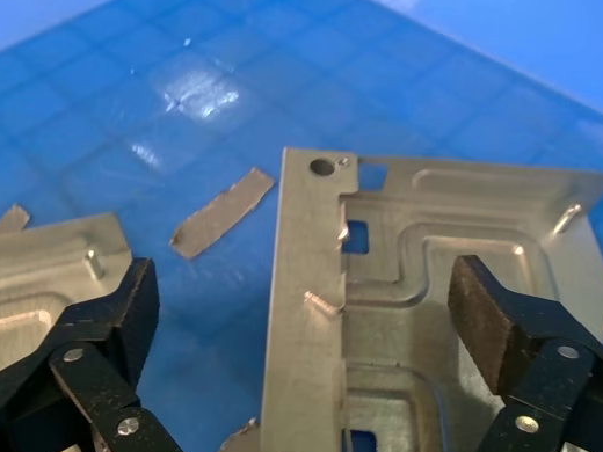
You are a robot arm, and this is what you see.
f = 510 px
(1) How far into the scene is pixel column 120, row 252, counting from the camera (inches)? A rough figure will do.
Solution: 8 in
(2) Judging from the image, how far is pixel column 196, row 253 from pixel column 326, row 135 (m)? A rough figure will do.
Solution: 0.09 m
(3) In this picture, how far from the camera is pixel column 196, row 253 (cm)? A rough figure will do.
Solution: 22 cm
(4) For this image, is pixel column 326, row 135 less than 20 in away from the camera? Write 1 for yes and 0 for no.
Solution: 1
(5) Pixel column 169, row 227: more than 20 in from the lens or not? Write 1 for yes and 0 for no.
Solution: 0
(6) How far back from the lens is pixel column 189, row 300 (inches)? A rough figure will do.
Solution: 8 in
